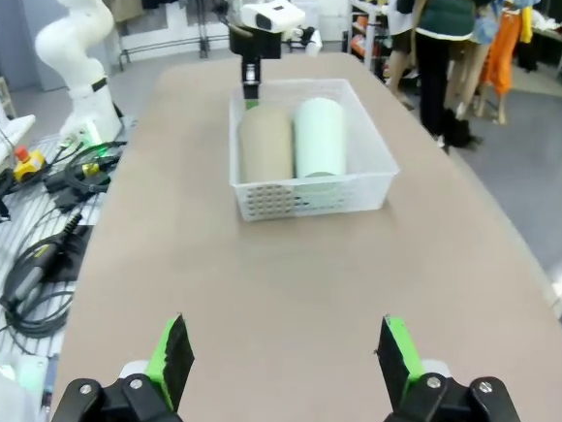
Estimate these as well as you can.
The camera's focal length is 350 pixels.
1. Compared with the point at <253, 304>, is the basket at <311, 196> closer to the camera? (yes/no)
no
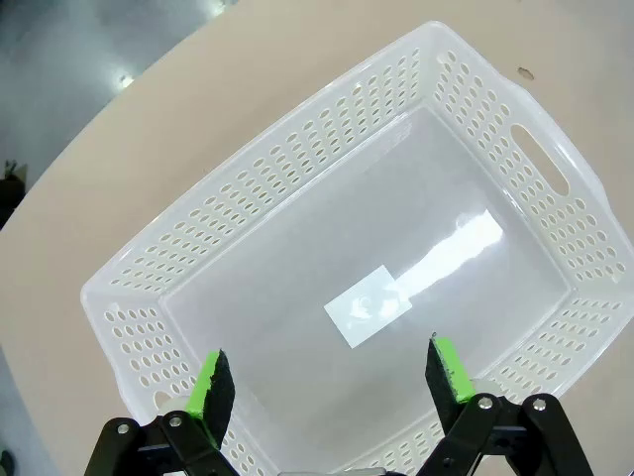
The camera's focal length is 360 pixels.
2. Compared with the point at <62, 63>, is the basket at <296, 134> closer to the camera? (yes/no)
yes
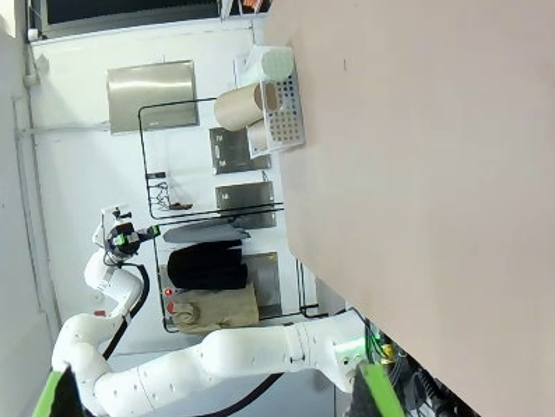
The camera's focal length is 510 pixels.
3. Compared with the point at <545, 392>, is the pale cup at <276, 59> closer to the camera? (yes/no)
no
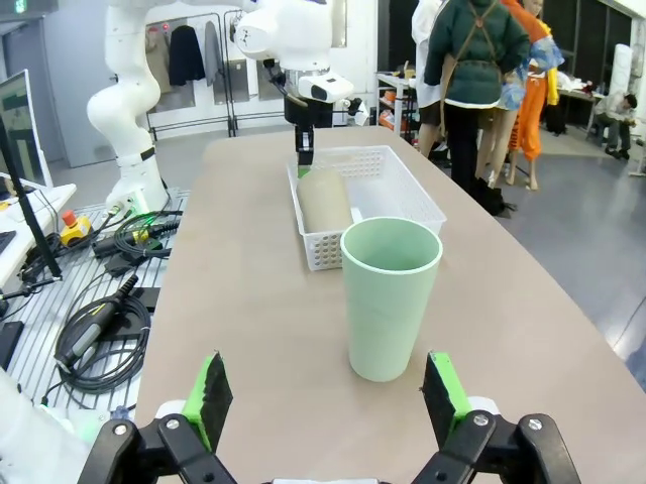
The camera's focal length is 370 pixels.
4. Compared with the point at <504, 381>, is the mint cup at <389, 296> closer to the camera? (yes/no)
yes
